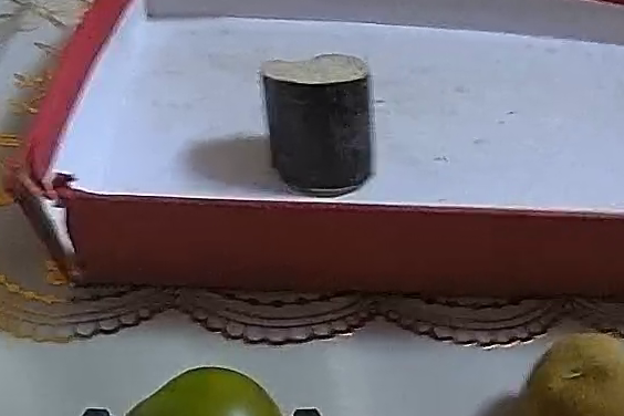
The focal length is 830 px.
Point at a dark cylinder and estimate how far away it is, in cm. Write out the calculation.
Location: (315, 102)
Edges: (268, 131), (370, 120)
Size in the image = √((370 − 268)² + (131 − 120)²) = 103 px
True size ≈ 3.1 cm
Distance from the camera = focal length × true size ÷ size in the image = 830 × 3.1 ÷ 103 = 25.0 cm
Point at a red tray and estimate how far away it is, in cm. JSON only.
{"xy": [561, 122], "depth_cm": 28.9}
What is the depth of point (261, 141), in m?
0.27
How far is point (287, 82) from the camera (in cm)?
23.8
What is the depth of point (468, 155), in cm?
27.0
